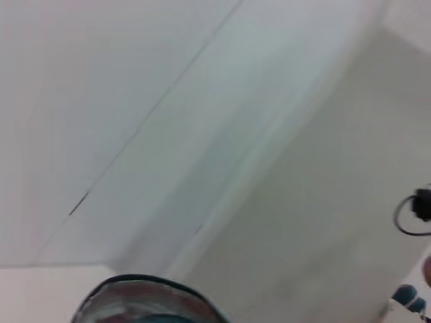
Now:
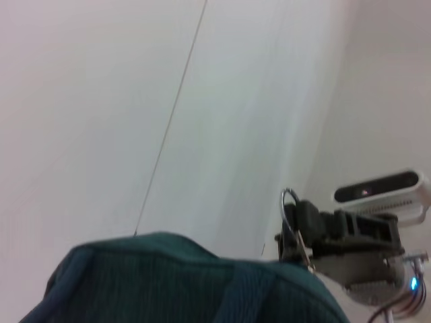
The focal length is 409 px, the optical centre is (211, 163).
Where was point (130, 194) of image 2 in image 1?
[99, 152]
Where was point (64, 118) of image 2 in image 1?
[63, 63]
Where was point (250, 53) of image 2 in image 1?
[266, 49]
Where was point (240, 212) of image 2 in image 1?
[193, 191]
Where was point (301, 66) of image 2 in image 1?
[305, 74]
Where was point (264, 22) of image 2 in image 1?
[291, 23]
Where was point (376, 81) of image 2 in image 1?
[363, 111]
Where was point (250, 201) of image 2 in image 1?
[206, 183]
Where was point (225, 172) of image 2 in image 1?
[196, 152]
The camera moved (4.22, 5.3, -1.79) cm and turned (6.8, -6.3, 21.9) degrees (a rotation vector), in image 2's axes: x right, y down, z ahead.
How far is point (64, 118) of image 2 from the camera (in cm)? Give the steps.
Match in image 1: (63, 63)
Lens distortion: small
Corrected for the turn = (63, 63) rotated by (-6.8, 6.3, -21.9) degrees = (97, 165)
Disparity in y = 165 − 118 = 47 px
Pixels from centre = 165 − 163 = 2 px
Depth = (focal length × move down − pixels from centre × move ahead) ÷ disparity = (409 × 5.3 − 2 × (-1.79)) ÷ 47 = (2167.7 − (-3.58)) ÷ 47 = 2171.28 ÷ 47 = 46.2 cm
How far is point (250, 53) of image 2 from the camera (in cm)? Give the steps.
Match in image 1: (266, 49)
Lens distortion: small
Corrected for the turn = (266, 49) rotated by (-6.8, 6.3, -21.9) degrees = (272, 77)
Disparity in y = 77 − 53 = 24 px
Pixels from centre = 77 − 163 = -86 px
Depth = (focal length × move down − pixels from centre × move ahead) ÷ disparity = (409 × 5.3 − (-86) × (-1.79)) ÷ 24 = (2167.7 − 153.94) ÷ 24 = 2013.76 ÷ 24 = 83.9 cm
